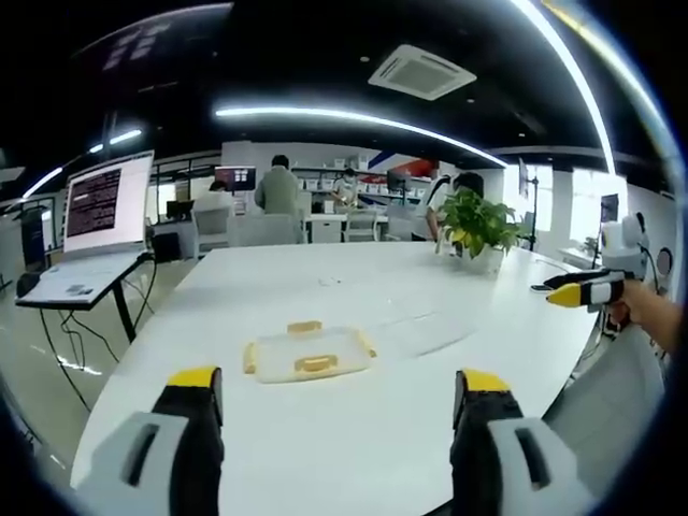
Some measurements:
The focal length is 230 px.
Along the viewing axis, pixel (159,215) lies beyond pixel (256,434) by 4.099 metres.
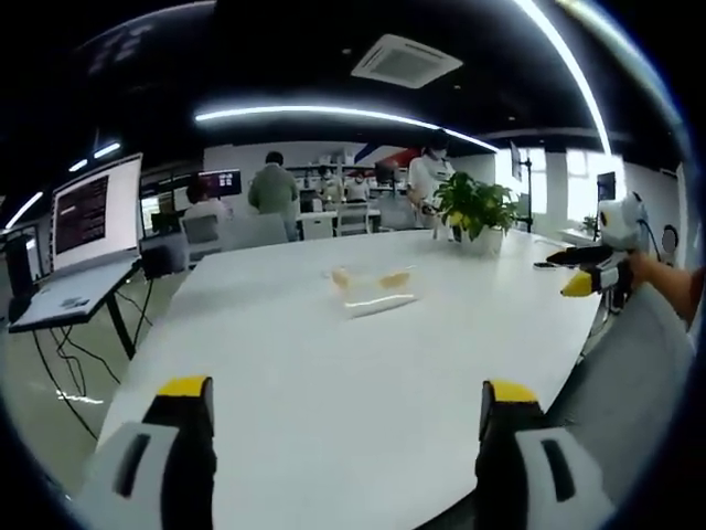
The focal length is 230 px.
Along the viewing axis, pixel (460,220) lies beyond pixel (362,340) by 0.411 metres.
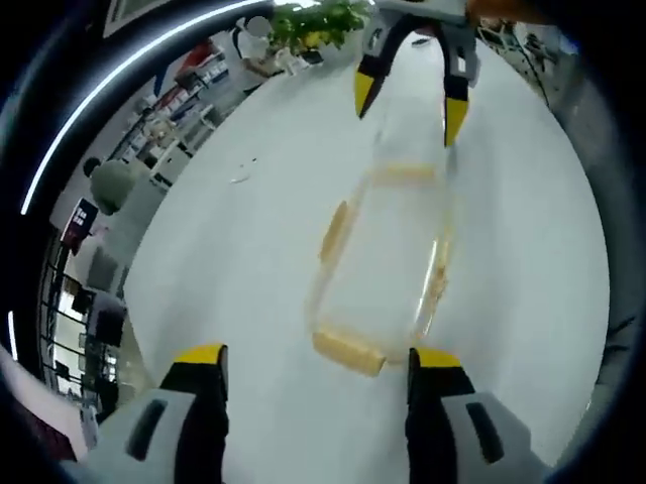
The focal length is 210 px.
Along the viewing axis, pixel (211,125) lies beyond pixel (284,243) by 2.060 metres.
